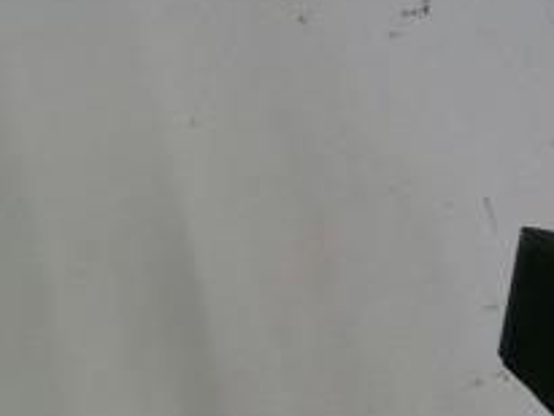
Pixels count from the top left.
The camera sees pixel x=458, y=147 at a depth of 27 centimeters.
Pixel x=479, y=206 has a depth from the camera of 27 centimeters.
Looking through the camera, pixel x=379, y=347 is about 25 centimeters away.
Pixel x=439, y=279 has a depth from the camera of 26 centimeters.
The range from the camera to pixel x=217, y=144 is 25 centimeters.
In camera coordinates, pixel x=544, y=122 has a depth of 28 centimeters.
